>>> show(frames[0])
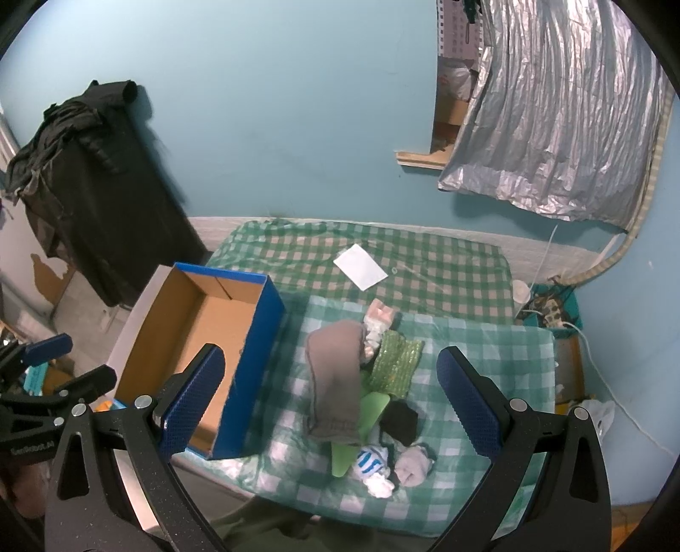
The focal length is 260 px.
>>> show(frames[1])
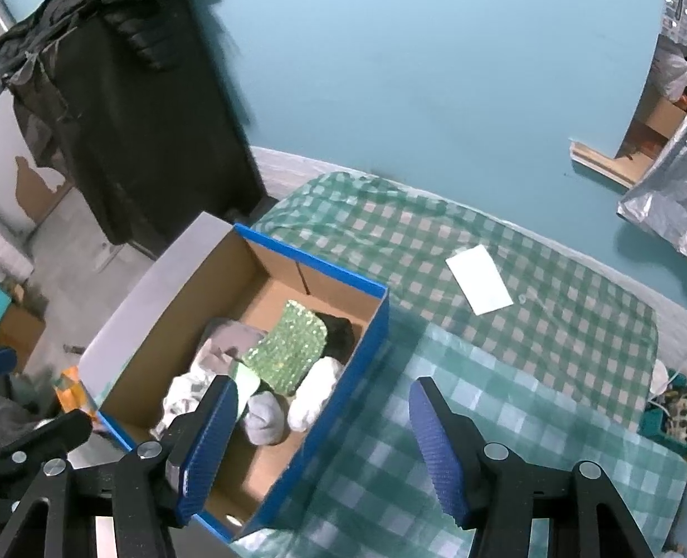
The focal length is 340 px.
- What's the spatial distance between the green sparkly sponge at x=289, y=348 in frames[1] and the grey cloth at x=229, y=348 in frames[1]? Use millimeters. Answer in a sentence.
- I'd say 85mm.
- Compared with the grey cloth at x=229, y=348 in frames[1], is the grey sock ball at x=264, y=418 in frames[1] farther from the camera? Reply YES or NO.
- NO.
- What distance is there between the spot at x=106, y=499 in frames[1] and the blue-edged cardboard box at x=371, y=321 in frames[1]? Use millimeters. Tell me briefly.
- Around 296mm.
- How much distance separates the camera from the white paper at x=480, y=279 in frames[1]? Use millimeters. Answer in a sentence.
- Its depth is about 844mm.
